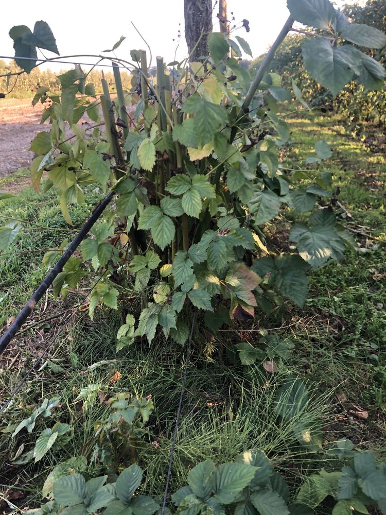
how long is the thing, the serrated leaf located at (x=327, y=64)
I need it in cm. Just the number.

11.0

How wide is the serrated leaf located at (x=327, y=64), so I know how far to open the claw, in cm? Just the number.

7.4

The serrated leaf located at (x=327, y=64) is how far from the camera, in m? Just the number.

0.844

